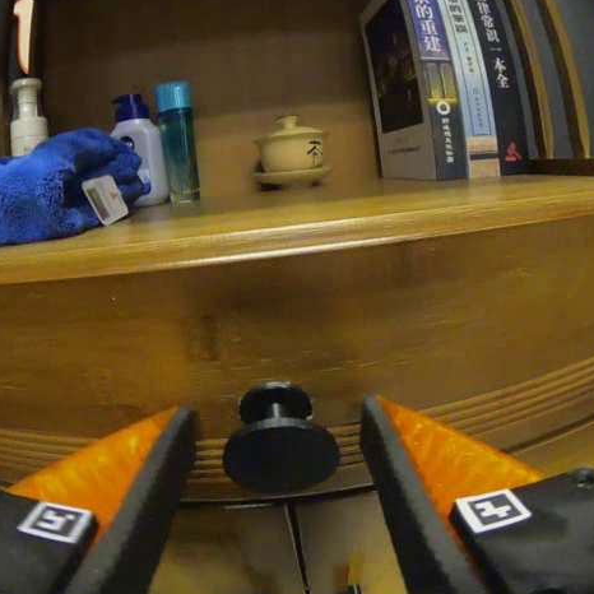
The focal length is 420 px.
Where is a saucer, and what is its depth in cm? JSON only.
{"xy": [292, 177], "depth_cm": 43.5}
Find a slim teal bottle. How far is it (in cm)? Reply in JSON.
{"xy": [173, 94], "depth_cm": 40.6}
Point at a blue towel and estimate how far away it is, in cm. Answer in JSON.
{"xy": [9, 199], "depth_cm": 19.3}
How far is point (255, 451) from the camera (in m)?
0.13
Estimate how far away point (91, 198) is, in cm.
25.5
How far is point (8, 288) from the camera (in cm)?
16.2
